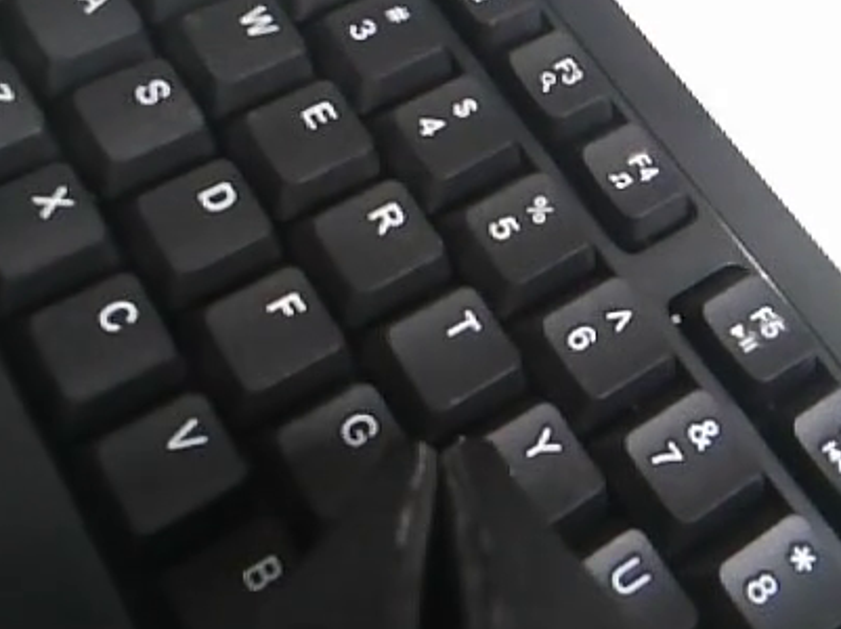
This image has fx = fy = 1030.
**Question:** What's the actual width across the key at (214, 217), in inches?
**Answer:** about 0.7 in

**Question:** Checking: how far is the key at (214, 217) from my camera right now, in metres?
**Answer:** about 0.139 m

